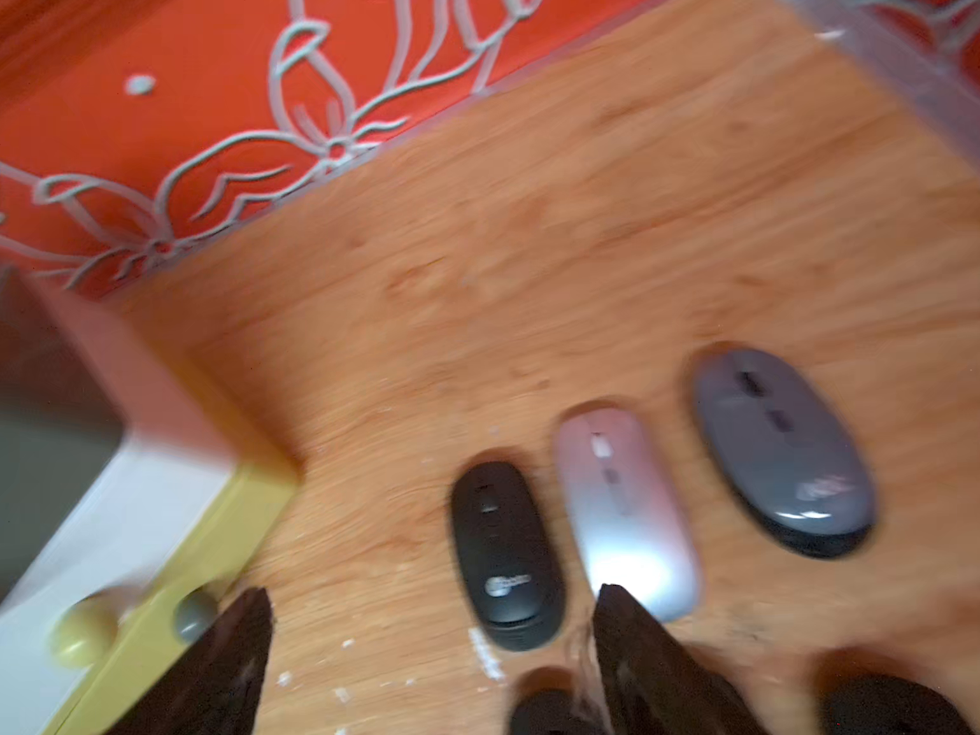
What side-to-side motion aligns the claw with the silver mouse at (628, 520)?
=> Right 10.5 cm.
What distance along the pointing axis separates the jaws from the dark grey mouse at (785, 453)?
=> 11.7 cm.
what's the side-to-side gap from the fingers to the black mouse at (505, 552)
=> Right 3.8 cm.
Is the dark grey mouse at (785, 453) sitting left or right of the fingertips?
=> Right.
